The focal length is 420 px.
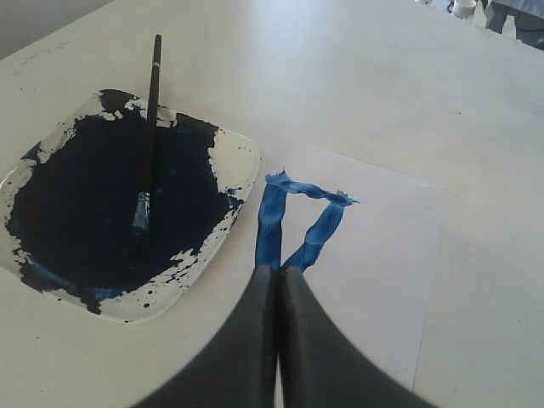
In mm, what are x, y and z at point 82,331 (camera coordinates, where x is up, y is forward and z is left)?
(-123, 355, 159)

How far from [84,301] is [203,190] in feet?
0.48

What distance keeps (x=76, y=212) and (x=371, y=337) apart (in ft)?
0.99

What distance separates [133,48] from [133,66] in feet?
0.14

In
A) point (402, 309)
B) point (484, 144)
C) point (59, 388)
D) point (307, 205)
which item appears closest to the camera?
point (59, 388)

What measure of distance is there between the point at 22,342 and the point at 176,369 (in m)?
0.13

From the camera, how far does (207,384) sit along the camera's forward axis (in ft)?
0.21

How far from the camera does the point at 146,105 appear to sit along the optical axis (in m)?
0.47

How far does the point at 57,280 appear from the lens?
373 millimetres

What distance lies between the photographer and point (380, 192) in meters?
0.45

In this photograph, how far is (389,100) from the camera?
0.55 m

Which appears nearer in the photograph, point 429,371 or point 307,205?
point 429,371

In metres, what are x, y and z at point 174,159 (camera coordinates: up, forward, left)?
(0.027, 0.449, 0.103)

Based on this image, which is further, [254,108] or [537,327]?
[254,108]

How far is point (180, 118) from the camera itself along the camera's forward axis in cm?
46.6

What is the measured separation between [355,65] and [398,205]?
24.9cm

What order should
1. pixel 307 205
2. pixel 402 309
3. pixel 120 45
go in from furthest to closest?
1. pixel 120 45
2. pixel 307 205
3. pixel 402 309

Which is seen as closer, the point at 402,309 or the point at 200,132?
the point at 402,309

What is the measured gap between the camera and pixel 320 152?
487 mm

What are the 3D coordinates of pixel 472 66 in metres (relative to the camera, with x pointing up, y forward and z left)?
(0.168, 0.602, -0.287)

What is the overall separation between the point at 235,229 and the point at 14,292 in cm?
20.2

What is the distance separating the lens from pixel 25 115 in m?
0.51

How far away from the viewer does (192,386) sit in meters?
0.06
